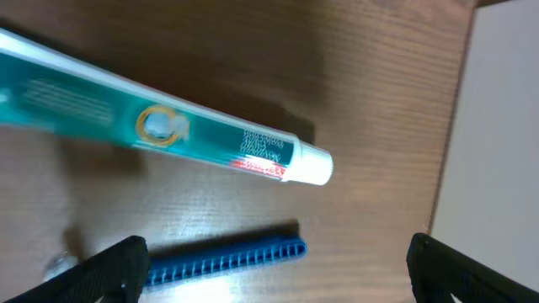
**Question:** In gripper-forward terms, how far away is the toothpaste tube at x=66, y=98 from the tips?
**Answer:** 0.8 in

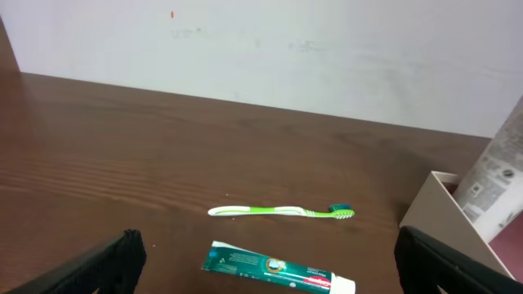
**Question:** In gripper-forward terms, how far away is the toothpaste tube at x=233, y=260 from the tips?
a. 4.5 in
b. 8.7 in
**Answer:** a.

